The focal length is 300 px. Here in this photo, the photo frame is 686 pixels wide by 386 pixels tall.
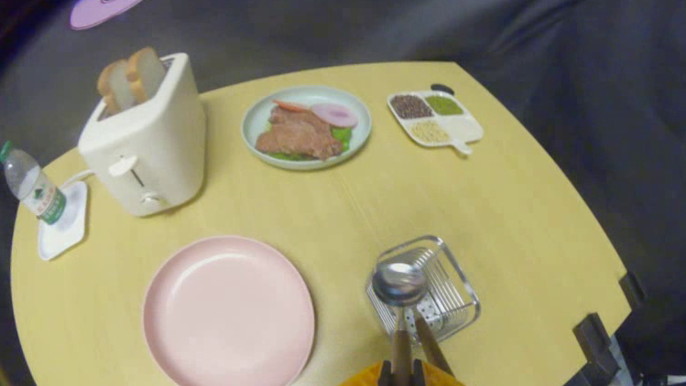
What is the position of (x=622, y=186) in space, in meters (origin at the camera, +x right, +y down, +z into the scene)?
(0.721, -0.068, 0.542)

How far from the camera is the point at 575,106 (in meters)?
0.64

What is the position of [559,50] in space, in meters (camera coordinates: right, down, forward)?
(0.579, -0.537, 0.622)

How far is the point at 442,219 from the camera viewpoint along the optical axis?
0.41 m

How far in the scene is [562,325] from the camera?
29.8 cm

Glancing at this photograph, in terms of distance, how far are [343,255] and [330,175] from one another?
0.14 meters

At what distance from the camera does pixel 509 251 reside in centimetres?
37.5

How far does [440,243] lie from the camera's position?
26.9cm

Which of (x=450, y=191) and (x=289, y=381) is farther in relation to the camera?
(x=450, y=191)

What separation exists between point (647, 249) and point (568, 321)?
517 millimetres

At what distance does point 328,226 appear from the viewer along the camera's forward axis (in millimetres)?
386

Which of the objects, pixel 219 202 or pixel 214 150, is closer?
pixel 219 202

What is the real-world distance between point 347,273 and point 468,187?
25.3 cm

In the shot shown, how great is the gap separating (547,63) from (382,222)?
815 millimetres

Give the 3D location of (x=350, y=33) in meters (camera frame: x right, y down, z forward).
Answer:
(-0.009, -0.457, 0.644)

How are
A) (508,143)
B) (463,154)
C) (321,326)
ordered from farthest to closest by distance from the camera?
(508,143), (463,154), (321,326)

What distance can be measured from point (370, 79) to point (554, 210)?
0.49m

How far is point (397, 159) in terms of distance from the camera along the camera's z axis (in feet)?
1.55

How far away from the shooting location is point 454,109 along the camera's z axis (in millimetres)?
554

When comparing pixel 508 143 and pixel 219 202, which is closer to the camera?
pixel 219 202

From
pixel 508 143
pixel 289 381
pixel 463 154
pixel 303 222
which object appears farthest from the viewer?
pixel 508 143

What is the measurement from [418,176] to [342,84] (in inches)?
11.94

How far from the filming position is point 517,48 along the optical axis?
28.27 inches
